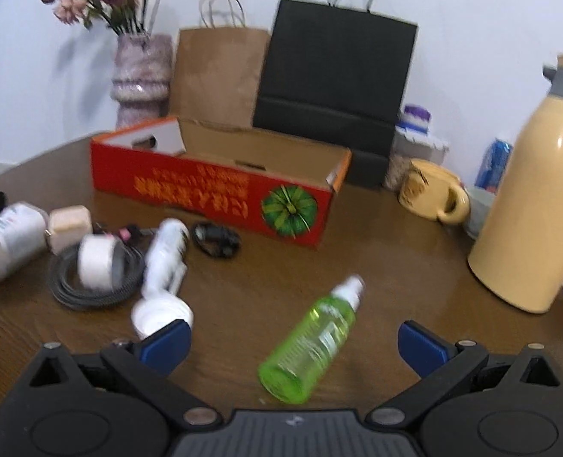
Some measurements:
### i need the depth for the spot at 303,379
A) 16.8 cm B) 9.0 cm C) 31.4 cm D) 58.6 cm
A

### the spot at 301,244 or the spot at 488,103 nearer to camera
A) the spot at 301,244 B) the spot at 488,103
A

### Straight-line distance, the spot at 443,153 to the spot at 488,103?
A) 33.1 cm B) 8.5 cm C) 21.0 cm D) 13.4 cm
C

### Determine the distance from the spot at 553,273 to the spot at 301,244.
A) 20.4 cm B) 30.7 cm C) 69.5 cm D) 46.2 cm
B

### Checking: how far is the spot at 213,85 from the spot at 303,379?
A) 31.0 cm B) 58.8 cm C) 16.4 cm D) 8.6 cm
B

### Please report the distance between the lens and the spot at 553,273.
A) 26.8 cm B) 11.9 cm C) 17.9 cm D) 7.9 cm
A

